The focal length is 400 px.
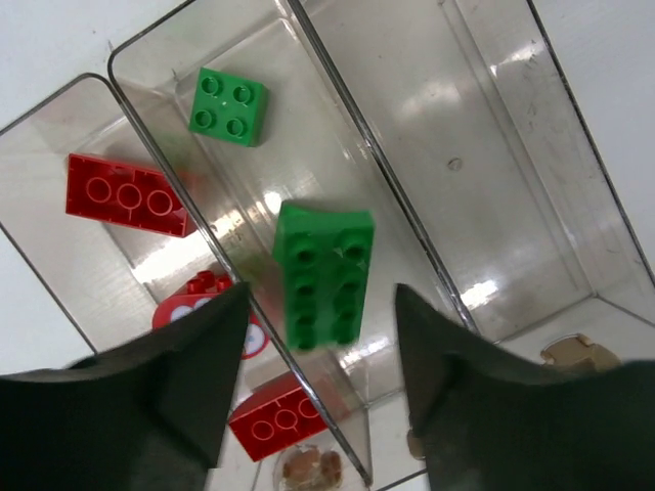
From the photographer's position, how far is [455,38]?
0.679 feet

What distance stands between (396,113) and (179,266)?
152 mm

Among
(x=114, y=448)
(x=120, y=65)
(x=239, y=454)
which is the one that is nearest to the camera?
(x=114, y=448)

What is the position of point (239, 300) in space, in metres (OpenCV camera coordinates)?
(-0.032, 0.019, 0.132)

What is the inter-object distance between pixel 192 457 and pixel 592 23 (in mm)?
257

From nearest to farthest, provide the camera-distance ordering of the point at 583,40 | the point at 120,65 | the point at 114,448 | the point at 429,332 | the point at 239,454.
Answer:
the point at 114,448, the point at 429,332, the point at 120,65, the point at 583,40, the point at 239,454

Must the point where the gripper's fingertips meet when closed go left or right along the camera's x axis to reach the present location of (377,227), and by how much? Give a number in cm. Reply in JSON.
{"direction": "right", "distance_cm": 2.9}

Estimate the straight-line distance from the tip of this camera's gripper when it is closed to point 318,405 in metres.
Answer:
0.069

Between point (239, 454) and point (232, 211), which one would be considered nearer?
point (232, 211)

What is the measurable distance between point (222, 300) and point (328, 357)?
136 millimetres

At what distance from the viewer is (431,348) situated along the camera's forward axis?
8.8 centimetres

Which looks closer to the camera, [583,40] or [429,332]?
[429,332]

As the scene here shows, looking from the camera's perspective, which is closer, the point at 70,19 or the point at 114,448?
the point at 114,448

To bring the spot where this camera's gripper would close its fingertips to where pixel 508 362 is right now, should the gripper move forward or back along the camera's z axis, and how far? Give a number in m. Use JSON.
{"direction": "back", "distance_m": 0.072}

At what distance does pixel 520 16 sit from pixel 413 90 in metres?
0.064

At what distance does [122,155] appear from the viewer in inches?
8.84

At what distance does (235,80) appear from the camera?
19.4cm

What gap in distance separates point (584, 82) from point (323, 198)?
0.498 feet

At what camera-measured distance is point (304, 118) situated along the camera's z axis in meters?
0.218

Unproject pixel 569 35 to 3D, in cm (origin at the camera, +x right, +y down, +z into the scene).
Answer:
(12.1, -10.7, 20.5)

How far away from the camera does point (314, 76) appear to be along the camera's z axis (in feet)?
0.698

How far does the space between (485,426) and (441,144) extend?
7.22 inches

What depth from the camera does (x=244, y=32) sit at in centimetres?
20.8

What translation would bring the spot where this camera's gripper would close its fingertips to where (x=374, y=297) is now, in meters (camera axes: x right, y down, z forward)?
(0.028, 0.013, 0.089)

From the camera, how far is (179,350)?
0.084 metres

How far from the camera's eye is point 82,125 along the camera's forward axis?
0.213 m

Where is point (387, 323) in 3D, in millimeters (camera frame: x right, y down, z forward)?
(30, 49, 242)
